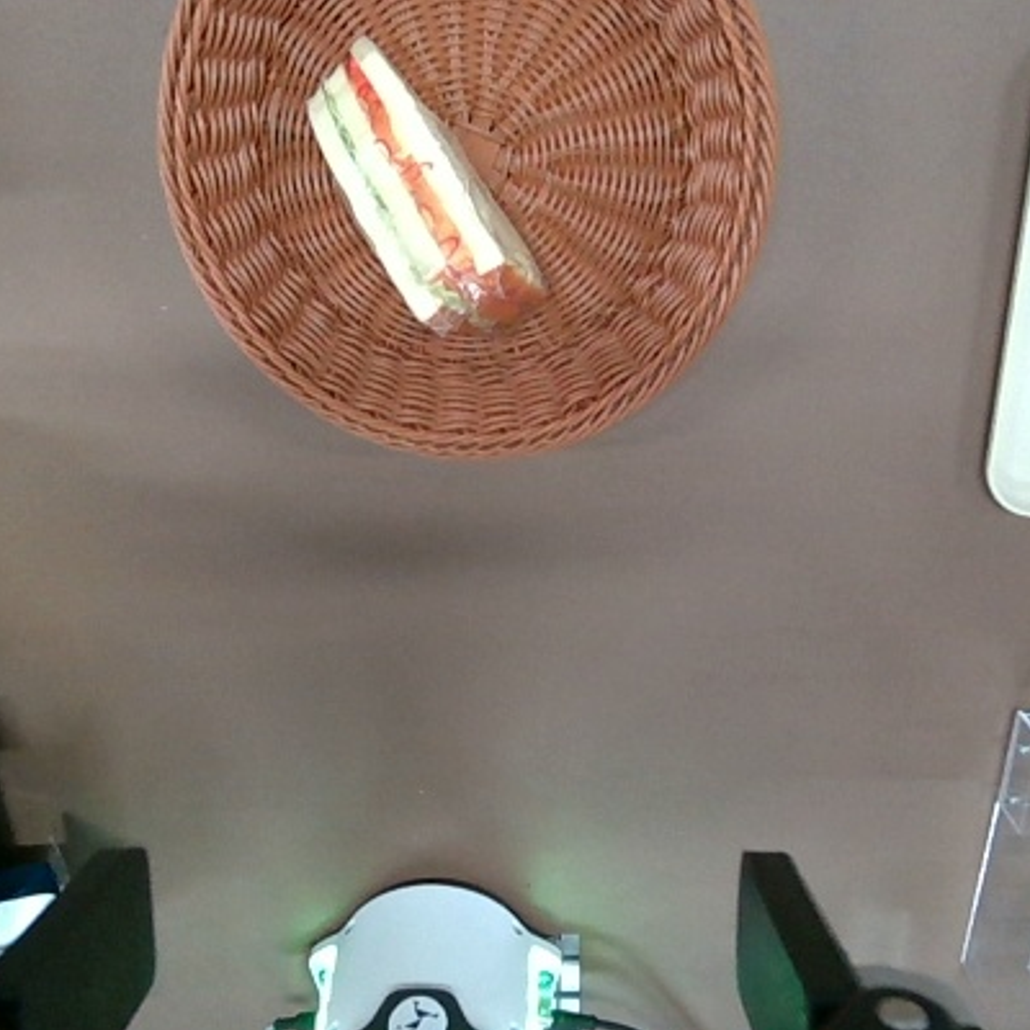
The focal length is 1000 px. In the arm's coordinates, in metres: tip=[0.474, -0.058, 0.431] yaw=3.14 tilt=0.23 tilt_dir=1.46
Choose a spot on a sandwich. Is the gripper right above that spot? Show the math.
Sandwich: at (454, 256)
Where the gripper would land: (518, 346)
Gap right in the picture ~ -0.024 m
Gap up in the picture ~ 0.061 m
Picture right, in the arm's axes = (cos(yaw), sin(yaw)) = (cos(3.14), sin(3.14)) = (-1.000, 0.002)
Picture up, in the arm's axes = (-sin(yaw), cos(yaw)) = (-0.002, -1.000)
Move = gap right * picture right + gap up * picture up = -0.024 * (-1.000, 0.002) + 0.061 * (-0.002, -1.000) = (0.024, -0.061) m
Target = tip + move = (0.474, -0.058) + (0.024, -0.061) = (0.498, -0.119) m
Distance to move = sqrt(0.024**2 + (-0.061)**2) = 0.066 m
Lined up (within 0.02 m)? 0.066 >= 0.02, so no
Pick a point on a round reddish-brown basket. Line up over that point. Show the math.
Round reddish-brown basket: at (585, 50)
Where the gripper would land: (518, 346)
Gap right in the picture ~ 0.036 m
Gap up in the picture ~ 0.147 m
Picture right, in the arm's axes = (cos(yaw), sin(yaw)) = (cos(3.14), sin(3.14)) = (-1.000, 0.002)
Picture up, in the arm's axes = (-sin(yaw), cos(yaw)) = (-0.002, -1.000)
Move = gap right * picture right + gap up * picture up = 0.036 * (-1.000, 0.002) + 0.147 * (-0.002, -1.000) = (-0.036, -0.147) m
Target = tip + move = (0.474, -0.058) + (-0.036, -0.147) = (0.438, -0.205) m
Distance to move = sqrt((-0.036)**2 + (-0.147)**2) = 0.151 m
Lined up before moving (within 0.02 m)? 0.151 >= 0.02, so no
